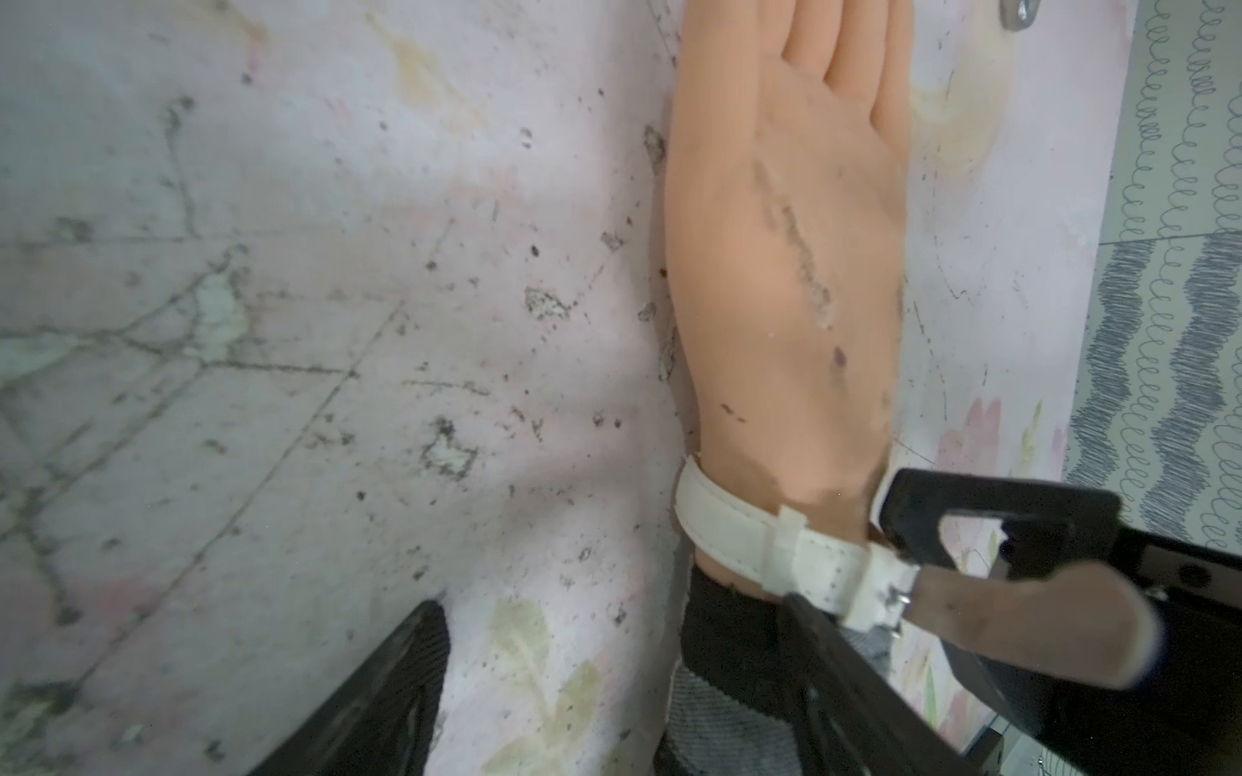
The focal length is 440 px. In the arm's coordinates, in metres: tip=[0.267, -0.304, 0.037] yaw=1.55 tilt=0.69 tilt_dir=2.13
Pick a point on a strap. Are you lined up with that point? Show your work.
Strap: pixel (856, 580)
Going straight down, the gripper lands at: (565, 577)
Error right in the image ≈ 0.049 m
Error up in the image ≈ 0.006 m
Image right, in the arm's axes = (cos(yaw), sin(yaw)) = (cos(1.55), sin(1.55)) = (0.021, 1.000)
Image up, in the arm's axes = (-sin(yaw), cos(yaw)) = (-1.000, 0.021)
Move = error right × image right + error up × image up = 0.049 × (0.021, 1.000) + 0.006 × (-1.000, 0.021) = (-0.005, 0.049) m
Target = tip + move = (0.267, -0.304) + (-0.005, 0.049) = (0.262, -0.255) m
Distance to move = √((-0.005)² + 0.049²) = 0.049 m
Lined up (within 0.02 m)? 0.049 ≥ 0.02, so no
